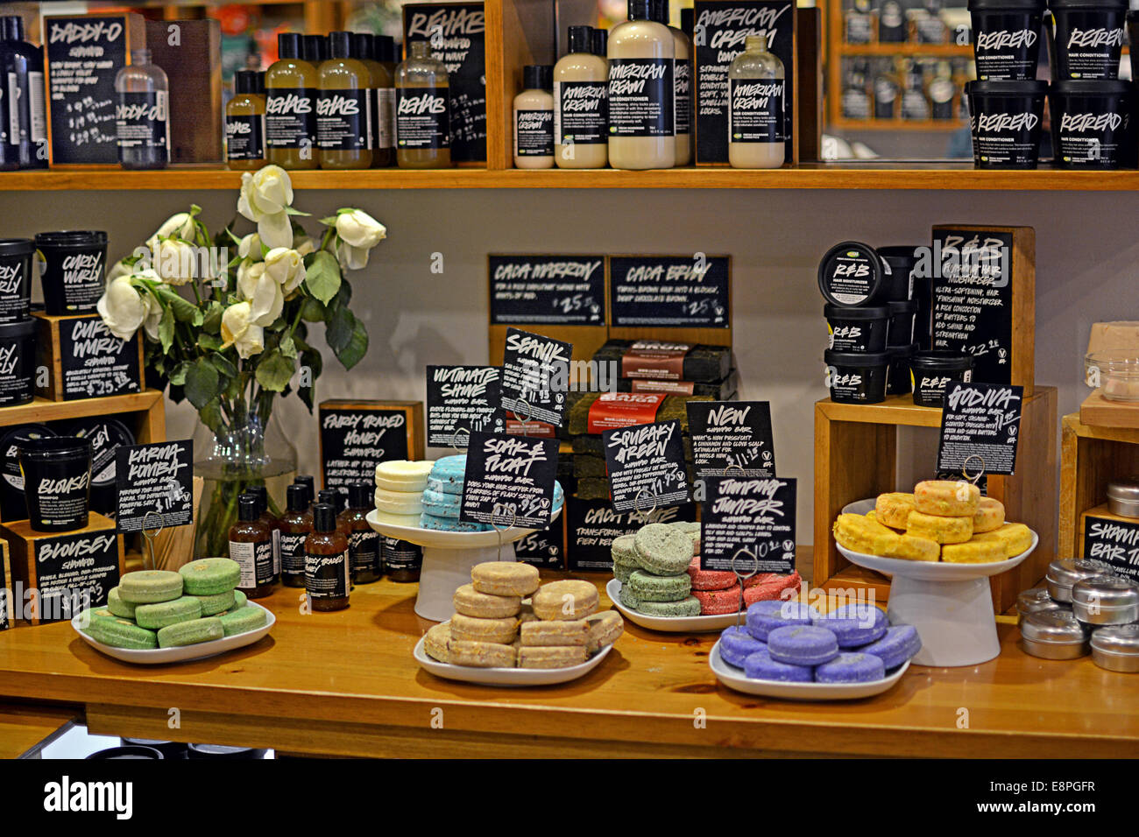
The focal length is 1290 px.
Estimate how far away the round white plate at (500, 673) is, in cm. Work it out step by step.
Edges: (413, 656), (599, 664)
True size ≈ 29.5 cm
Size in the image = √((599 − 413)² + (664 − 656)²) = 186 px
Distance from the camera = focal length × true size ÷ size in the image = 1290 × 29.5 ÷ 186 = 204.6 cm
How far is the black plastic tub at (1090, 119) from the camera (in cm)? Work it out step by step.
Edges: (1090, 79), (1090, 169)
True size ≈ 15.2 cm
Size in the image = 169 − 79 = 90 px
Distance from the camera = focal length × true size ÷ size in the image = 1290 × 15.2 ÷ 90 = 217.9 cm
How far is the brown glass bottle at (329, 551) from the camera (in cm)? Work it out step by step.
Edges: (322, 503), (326, 612)
True size ≈ 20.6 cm
Size in the image = √((326 − 322)² + (612 − 503)²) = 109 px
Distance from the camera = focal length × true size ÷ size in the image = 1290 × 20.6 ÷ 109 = 243.8 cm
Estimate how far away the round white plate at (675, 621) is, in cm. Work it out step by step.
Edges: (606, 584), (744, 619)
True size ≈ 24.9 cm
Size in the image = √((744 − 606)² + (619 − 584)²) = 142 px
Distance from the camera = focal length × true size ÷ size in the image = 1290 × 24.9 ÷ 142 = 226.2 cm
